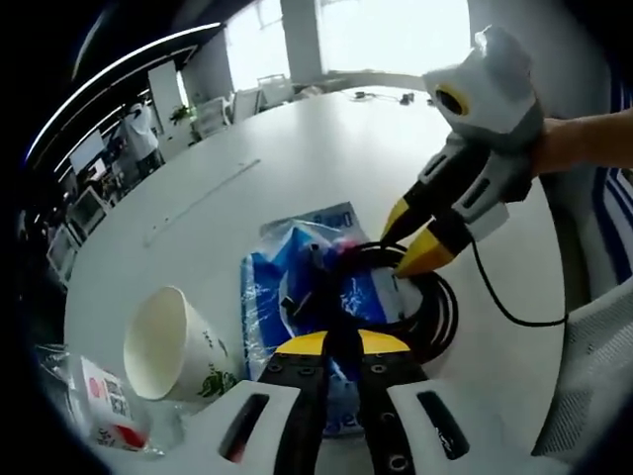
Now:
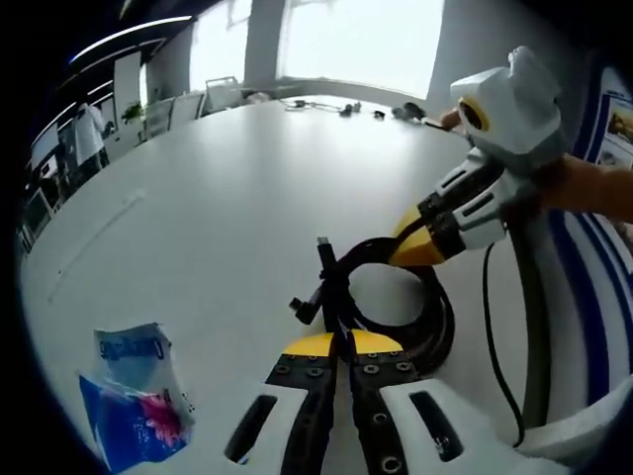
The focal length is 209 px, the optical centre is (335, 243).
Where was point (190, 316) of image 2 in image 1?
[357, 211]
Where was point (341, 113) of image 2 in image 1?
[400, 102]
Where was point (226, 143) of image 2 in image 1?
[320, 126]
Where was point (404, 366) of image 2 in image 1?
on the gripper
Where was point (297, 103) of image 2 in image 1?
[357, 94]
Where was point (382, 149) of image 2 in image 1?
[443, 130]
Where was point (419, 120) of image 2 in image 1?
hidden
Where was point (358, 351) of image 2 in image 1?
on the gripper
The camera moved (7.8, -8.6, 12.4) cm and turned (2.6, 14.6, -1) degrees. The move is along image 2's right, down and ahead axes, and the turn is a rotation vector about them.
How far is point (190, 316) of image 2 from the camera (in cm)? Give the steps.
Same point in image 1: (357, 211)
Lens distortion: too large to triangulate
Depth ≈ 12.9 cm
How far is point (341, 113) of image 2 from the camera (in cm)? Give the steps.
Same point in image 1: (400, 102)
Lens distortion: too large to triangulate
Depth ≈ 73.7 cm
